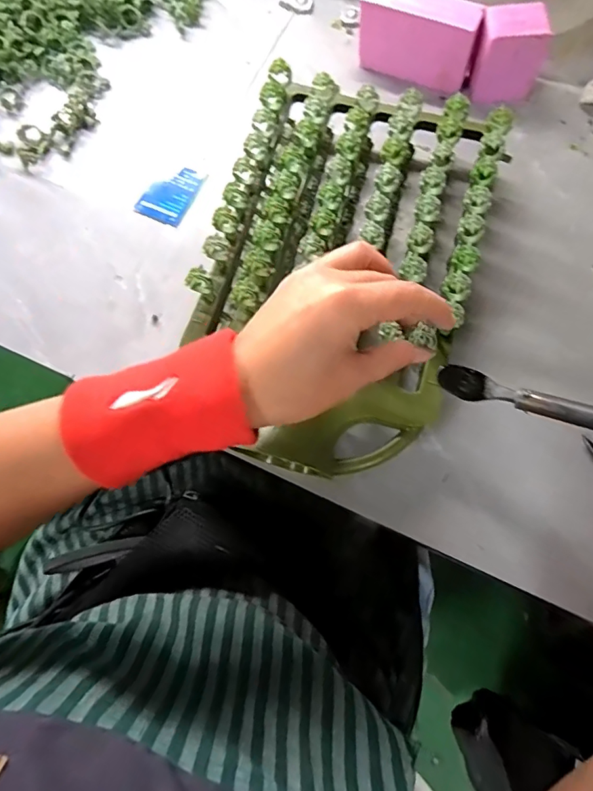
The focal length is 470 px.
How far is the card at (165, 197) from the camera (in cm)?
45.4
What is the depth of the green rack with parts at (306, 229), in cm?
38.6
